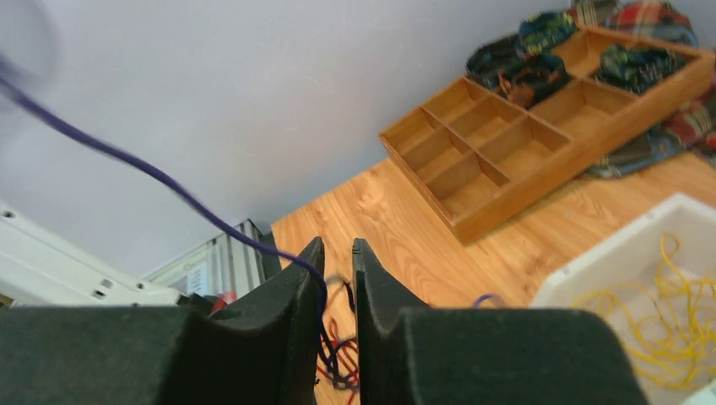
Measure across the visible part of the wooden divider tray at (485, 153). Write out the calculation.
Physical size ≈ 34.3 cm
Edge pixels: (420, 190), (652, 39)
Apparent size = sqrt((652 - 420)^2 + (190 - 39)^2) = 277 px
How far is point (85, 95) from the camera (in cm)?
49.1
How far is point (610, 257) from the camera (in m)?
0.307
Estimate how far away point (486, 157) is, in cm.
49.7
